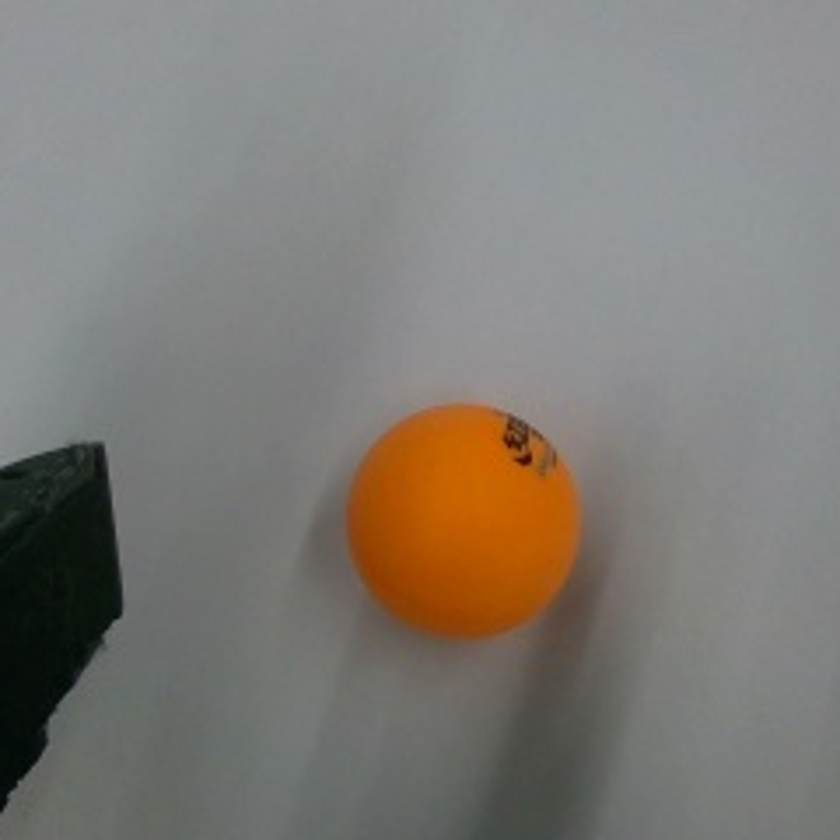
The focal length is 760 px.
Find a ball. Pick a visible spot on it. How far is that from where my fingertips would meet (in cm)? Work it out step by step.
Where the fingertips would meet: pixel (484, 470), depth: about 11.4 cm
Ball: pixel (463, 519), depth: about 12.2 cm
Ahead = object depth - fingertip depth = 12.2 - 11.4 = 0.8 cm
Right of the fingertips: about -0.3 cm
Down from the fingertips: about 0.8 cm
Straight-line distance = sqrt(ahead^2 + right^2 + down^2) = sqrt(0.8^2 + (-0.3)^2 + 0.8^2) = 1.2 cm
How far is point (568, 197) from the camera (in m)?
0.175
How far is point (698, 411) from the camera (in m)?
0.160
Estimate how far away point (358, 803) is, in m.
0.149
